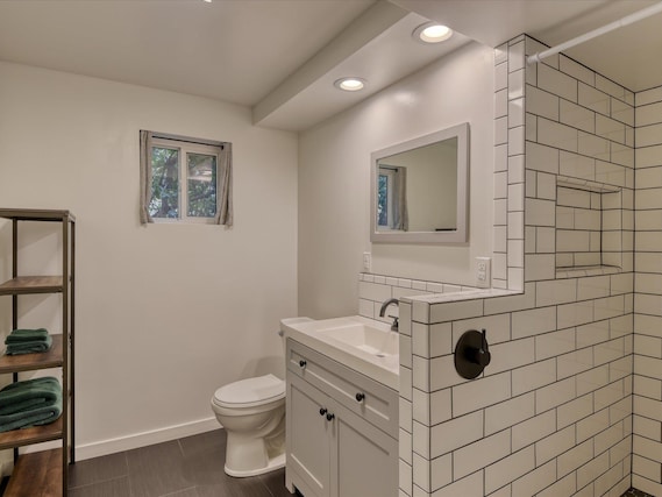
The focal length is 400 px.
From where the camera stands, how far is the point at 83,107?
8.66 feet

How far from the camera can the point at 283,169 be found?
3312 millimetres

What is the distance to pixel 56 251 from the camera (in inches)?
101

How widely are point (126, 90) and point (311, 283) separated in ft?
6.11

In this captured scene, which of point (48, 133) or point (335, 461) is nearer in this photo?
point (335, 461)

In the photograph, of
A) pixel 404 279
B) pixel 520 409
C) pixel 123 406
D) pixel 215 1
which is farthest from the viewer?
pixel 123 406

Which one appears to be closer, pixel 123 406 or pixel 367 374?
pixel 367 374

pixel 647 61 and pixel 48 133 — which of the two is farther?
pixel 48 133

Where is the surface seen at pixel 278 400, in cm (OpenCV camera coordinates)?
(-32, 93, 244)

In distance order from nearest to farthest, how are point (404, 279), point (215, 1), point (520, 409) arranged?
point (520, 409) → point (215, 1) → point (404, 279)

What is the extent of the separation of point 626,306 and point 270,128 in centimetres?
264

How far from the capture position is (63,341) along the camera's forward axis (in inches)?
83.3

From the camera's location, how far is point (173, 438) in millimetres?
2896

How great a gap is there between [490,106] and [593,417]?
1.44 metres

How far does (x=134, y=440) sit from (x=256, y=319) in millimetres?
1139

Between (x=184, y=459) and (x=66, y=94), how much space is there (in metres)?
2.45

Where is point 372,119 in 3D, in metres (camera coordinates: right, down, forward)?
(0.26, -0.79, 2.45)

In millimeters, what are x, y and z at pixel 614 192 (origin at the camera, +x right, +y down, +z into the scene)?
(1366, -268, 1879)

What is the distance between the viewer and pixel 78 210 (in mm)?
2632

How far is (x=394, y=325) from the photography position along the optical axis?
205 centimetres

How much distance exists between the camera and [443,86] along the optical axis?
6.37ft

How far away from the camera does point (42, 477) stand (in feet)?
7.61

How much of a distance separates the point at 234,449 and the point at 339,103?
2.27 m
